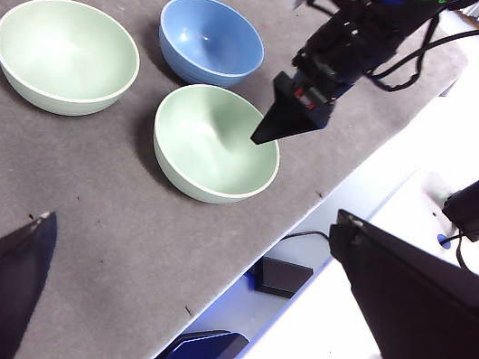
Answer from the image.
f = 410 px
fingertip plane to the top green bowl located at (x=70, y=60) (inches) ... 13.4
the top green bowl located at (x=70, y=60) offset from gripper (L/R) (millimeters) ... left: 139
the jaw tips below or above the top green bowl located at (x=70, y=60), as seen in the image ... below
